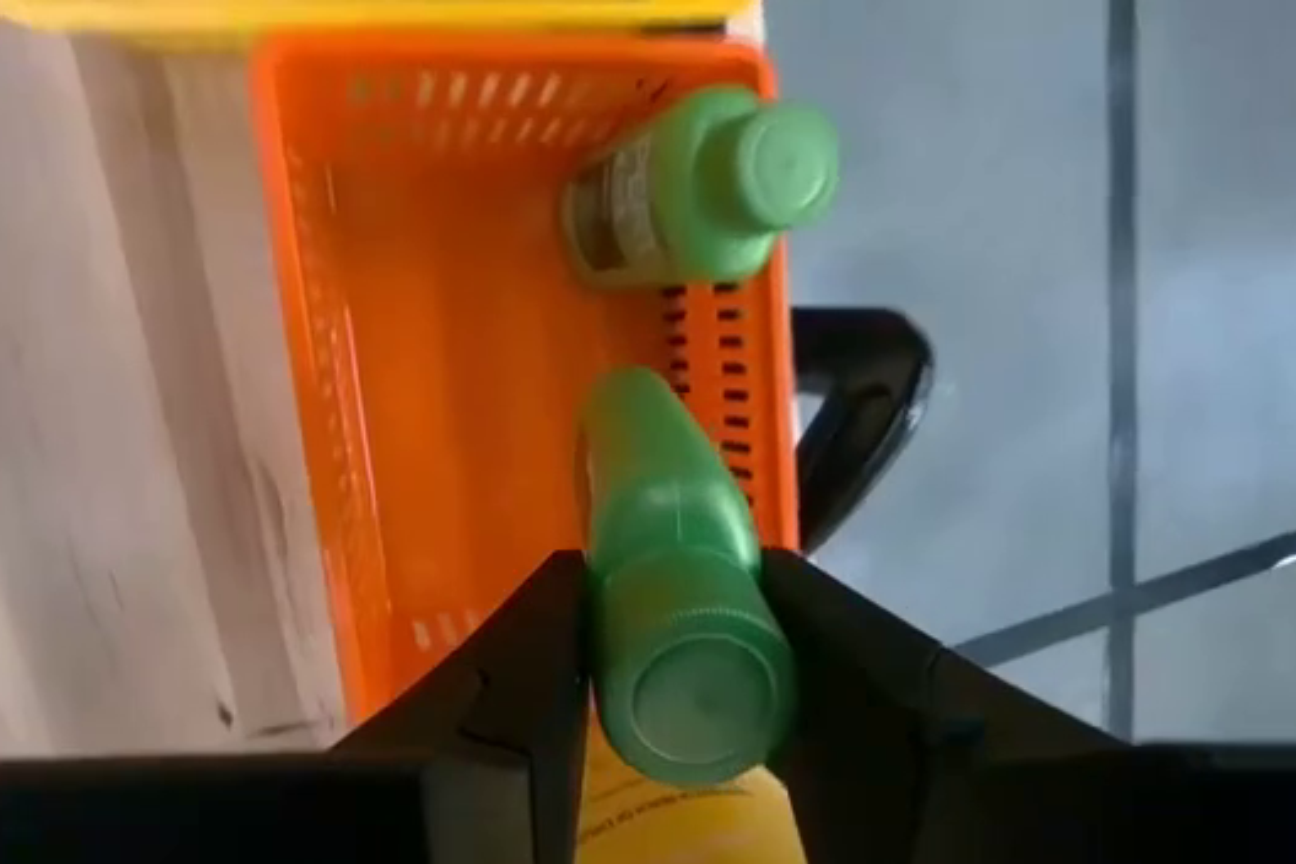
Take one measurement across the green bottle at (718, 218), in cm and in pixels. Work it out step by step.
True size ≈ 3.8 cm
Edges: (653, 121), (755, 274)
Size in the image = √((755 - 653)² + (274 - 121)²) = 184 px
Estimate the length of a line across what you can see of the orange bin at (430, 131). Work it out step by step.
True size ≈ 11.3 cm
Edges: (294, 380), (786, 348)
Size in the image = √((786 - 294)² + (380 - 348)²) = 493 px
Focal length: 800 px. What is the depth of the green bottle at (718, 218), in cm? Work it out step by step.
Distance from the camera = focal length × true size / size in the image = 800 × 3.8 / 184 = 16.5 cm
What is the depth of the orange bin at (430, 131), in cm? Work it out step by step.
Distance from the camera = focal length × true size / size in the image = 800 × 11.3 / 493 = 18.3 cm
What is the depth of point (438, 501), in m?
0.228
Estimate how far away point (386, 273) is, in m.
0.214
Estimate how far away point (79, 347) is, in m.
0.191
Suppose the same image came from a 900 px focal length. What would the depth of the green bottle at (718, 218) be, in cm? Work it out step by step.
Distance from the camera = focal length × true size / size in the image = 900 × 3.8 / 184 = 18.6 cm
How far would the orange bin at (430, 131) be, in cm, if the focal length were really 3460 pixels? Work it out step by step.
Distance from the camera = focal length × true size / size in the image = 3460 × 11.3 / 493 = 79.3 cm
